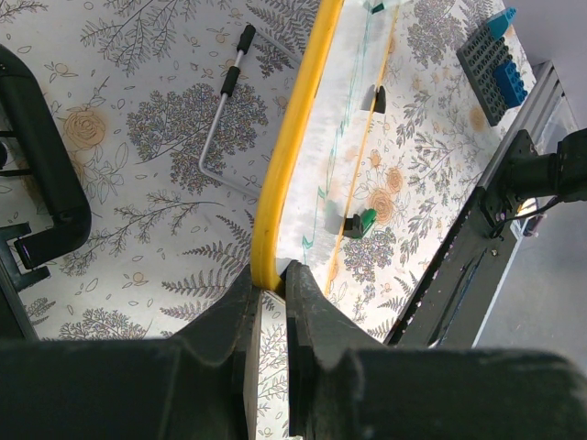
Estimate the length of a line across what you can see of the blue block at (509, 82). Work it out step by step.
Actual size ≈ 6.8 cm
Opposite edges: (502, 64), (519, 105)
Size in the image = √((519 - 502)² + (105 - 64)²) = 44 px
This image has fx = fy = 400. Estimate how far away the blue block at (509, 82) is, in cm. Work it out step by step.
Distance = focal length × actual size / size in the image = 400 × 6.8 / 44 = 61.8 cm
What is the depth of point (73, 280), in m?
0.272
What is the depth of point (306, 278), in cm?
12.2
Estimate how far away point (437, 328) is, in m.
0.494
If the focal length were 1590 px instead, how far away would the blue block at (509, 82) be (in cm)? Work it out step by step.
Distance = focal length × actual size / size in the image = 1590 × 6.8 / 44 = 245.7 cm
